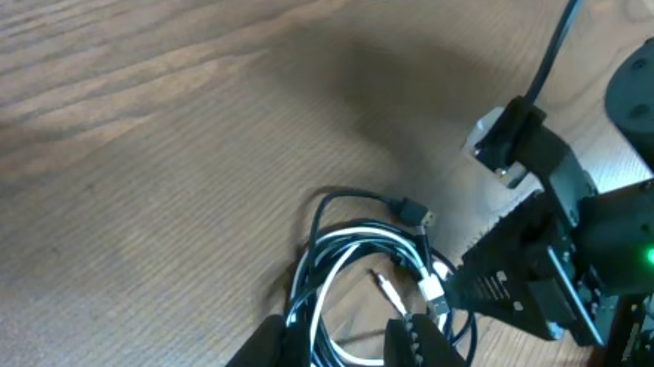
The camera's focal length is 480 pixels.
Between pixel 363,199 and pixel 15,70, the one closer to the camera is pixel 15,70.
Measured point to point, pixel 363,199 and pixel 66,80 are 20.6 cm apart.
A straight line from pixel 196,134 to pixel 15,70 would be 10.4 cm long.
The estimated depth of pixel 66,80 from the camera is 28.6 cm.
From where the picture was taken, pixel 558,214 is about 25.5 cm away.
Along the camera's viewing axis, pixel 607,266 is 24.7 cm out.
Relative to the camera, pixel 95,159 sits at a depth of 28.0 cm.
